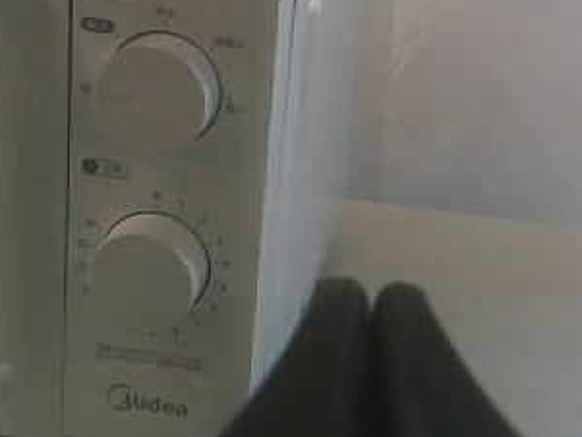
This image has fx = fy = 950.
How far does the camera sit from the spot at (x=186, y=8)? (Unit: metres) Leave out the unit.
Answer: 0.362
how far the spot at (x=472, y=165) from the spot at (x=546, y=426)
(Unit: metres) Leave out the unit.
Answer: 0.345
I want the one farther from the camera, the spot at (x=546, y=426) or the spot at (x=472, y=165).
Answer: spot at (x=472, y=165)
